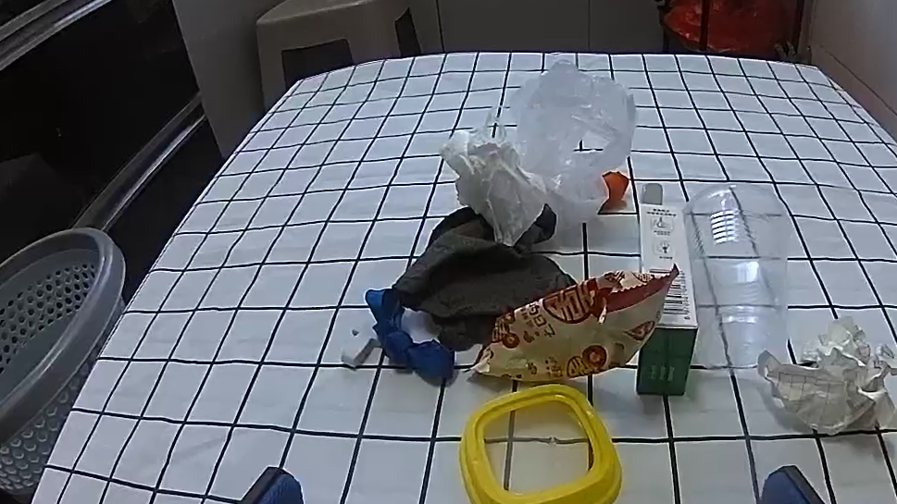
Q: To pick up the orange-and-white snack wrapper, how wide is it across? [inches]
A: Approx. 1.7 in
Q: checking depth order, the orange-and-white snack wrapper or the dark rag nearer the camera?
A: The orange-and-white snack wrapper
